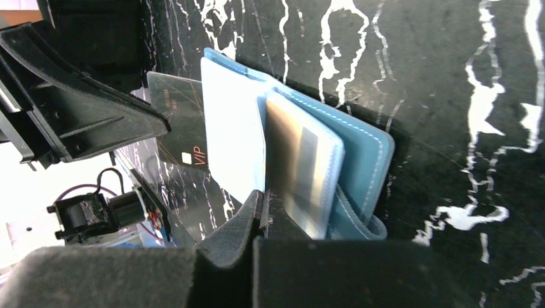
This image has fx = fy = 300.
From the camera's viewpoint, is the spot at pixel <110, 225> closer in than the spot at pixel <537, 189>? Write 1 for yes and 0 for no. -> 0
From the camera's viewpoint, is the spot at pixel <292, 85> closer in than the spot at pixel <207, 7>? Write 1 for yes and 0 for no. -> 1
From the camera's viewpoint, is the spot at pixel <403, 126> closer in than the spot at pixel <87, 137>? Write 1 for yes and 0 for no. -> 1
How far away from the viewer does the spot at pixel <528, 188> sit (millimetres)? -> 87
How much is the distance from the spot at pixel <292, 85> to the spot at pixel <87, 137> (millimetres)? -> 187
